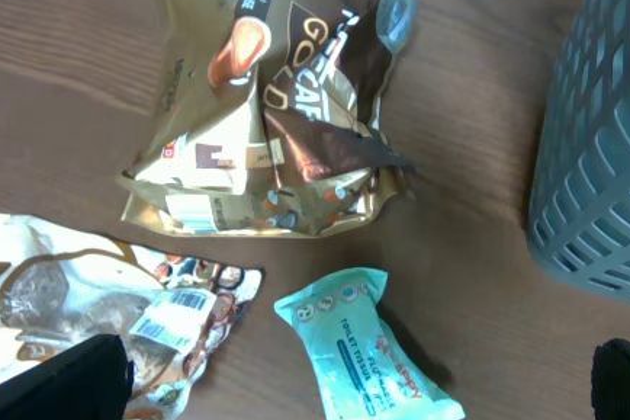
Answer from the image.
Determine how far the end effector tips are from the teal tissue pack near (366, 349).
around 8.1 inches
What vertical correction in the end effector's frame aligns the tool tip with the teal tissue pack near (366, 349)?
down 5.5 inches
